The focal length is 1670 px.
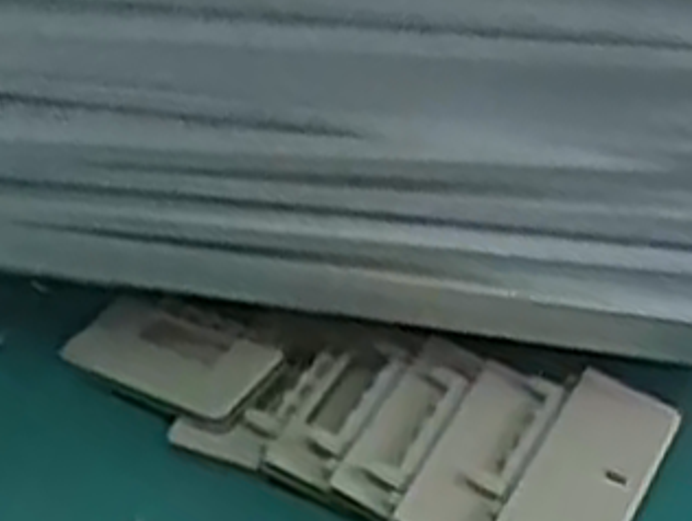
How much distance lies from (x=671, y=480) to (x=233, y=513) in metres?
0.159

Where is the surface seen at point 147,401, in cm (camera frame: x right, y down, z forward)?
(-7.6, 5.4, 64.2)

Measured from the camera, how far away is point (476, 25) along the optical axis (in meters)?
0.529

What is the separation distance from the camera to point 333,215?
58.8 cm

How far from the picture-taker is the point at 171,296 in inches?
26.17

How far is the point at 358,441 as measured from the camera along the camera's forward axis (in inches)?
23.87

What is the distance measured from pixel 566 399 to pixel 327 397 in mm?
90

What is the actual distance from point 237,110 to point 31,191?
8.7cm

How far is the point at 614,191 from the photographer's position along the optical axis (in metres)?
0.561

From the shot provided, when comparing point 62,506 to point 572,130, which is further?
point 62,506

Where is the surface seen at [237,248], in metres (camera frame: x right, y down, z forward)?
(-0.039, -0.004, 0.603)

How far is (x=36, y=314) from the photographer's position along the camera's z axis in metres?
0.687

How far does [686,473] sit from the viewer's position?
1.943 feet

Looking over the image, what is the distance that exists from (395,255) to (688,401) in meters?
0.126

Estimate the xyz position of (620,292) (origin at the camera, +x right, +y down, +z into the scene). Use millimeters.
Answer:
(96, 11, 576)

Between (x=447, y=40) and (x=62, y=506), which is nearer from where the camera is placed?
(x=447, y=40)

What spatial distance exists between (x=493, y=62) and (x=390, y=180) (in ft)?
0.205

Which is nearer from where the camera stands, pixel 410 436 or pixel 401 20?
pixel 401 20

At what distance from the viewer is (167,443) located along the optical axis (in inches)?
24.88

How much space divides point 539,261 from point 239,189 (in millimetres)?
108

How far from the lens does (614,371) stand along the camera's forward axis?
623mm
